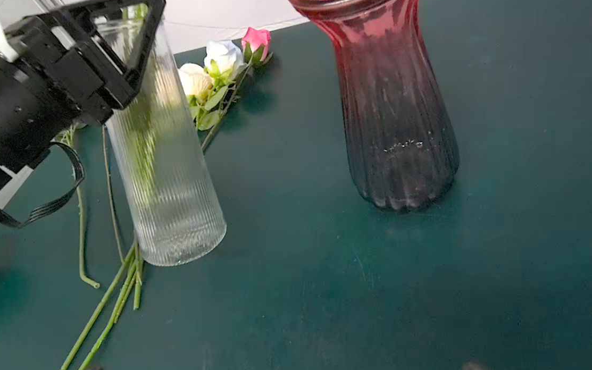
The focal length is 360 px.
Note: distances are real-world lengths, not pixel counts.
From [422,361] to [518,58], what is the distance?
0.34 metres

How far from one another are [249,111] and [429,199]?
315mm

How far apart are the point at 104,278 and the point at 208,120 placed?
10.59 inches

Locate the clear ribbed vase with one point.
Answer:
(163, 161)

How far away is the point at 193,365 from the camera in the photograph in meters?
0.34

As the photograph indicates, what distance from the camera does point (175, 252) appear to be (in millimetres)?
332

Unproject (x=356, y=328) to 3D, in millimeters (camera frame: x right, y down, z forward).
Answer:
(52, 115, 312)

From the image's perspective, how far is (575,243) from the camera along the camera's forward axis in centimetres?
29.4

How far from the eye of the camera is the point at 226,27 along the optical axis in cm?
77.0

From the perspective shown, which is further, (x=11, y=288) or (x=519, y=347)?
(x=11, y=288)

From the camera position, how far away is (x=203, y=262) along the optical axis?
41.2 cm

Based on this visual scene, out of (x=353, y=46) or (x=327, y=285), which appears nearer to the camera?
(x=353, y=46)

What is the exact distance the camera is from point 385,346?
0.30m

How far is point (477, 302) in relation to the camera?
292 mm

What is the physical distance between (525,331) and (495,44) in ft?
1.08

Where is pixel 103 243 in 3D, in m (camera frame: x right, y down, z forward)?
(-0.276, 0.078, 0.497)

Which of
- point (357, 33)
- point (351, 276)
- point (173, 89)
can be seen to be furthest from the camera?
point (351, 276)

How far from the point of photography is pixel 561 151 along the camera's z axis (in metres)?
0.34
